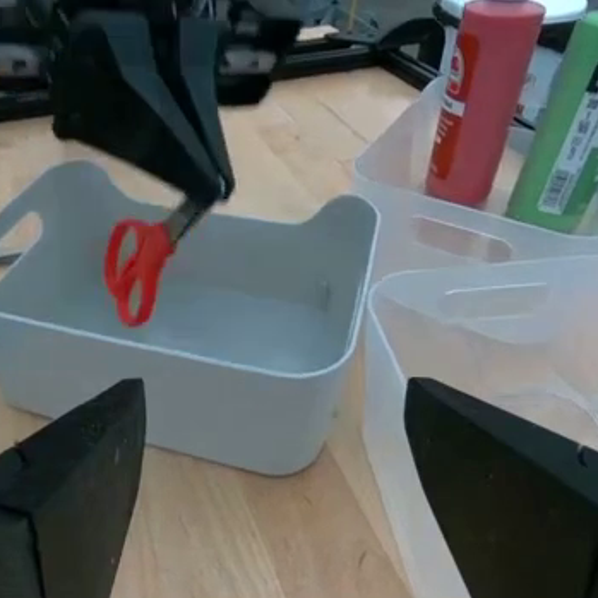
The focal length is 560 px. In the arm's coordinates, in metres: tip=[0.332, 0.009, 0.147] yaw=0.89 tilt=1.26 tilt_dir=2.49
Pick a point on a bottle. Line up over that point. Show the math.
Bottle: pixel (482, 113)
Going straight down, the gripper lands: below the image
Gap right in the image ~ 0.161 m
Gap up in the image ~ 0.302 m
Image right, in the arm's axes = (cos(yaw), sin(yaw)) = (cos(0.89), sin(0.89)) = (0.629, 0.777)
Image up, in the arm's axes = (-sin(yaw), cos(yaw)) = (-0.777, 0.629)
Move = gap right * image right + gap up * image up = 0.161 * (0.629, 0.777) + 0.302 * (-0.777, 0.629) = (-0.133, 0.315) m
Goal = tip + move = (0.332, 0.009) + (-0.133, 0.315) = (0.199, 0.324) m
Length of the move = sqrt((-0.133)**2 + 0.315**2) = 0.342 m
Lined up to begin with (within 0.02 m)? 0.342 >= 0.02, so no
